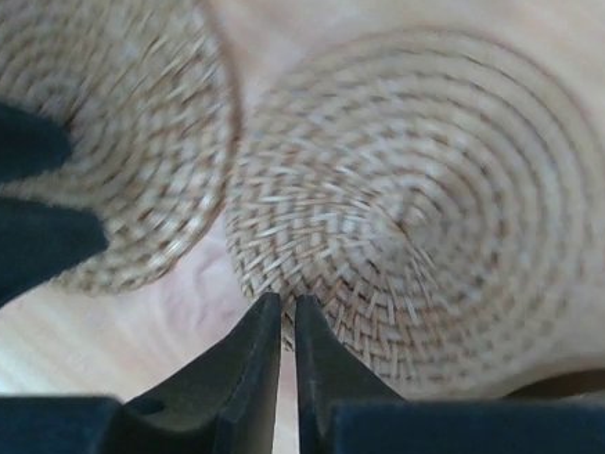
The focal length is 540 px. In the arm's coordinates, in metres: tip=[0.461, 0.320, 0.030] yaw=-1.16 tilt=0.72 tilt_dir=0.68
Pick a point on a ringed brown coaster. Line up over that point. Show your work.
Ringed brown coaster: at (69, 22)
Spot straight below the gripper: (291, 303)
Offset right in the image ≈ -0.064 m
Offset up in the image ≈ 0.078 m
Image right, in the arm's axes = (cos(yaw), sin(yaw)) = (cos(-1.16), sin(-1.16)) = (0.399, -0.917)
Image up, in the arm's axes = (-sin(yaw), cos(yaw)) = (0.917, 0.399)
Move = offset right * image right + offset up * image up = -0.064 * (0.399, -0.917) + 0.078 * (0.917, 0.399) = (0.046, 0.090) m
Goal = tip + move = (0.461, 0.320) + (0.046, 0.090) = (0.507, 0.410) m
Length of the move = sqrt(0.046^2 + 0.090^2) = 0.101 m
Lined up to begin with (within 0.02 m)? 0.101 >= 0.02, so no
